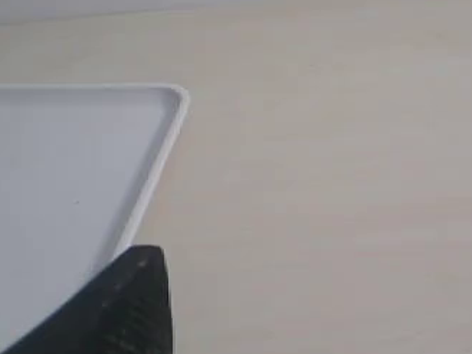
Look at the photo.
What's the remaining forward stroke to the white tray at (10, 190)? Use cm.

29.7 cm

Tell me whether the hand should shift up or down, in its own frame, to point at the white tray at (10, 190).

down

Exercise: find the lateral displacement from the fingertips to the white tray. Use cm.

left by 19.7 cm

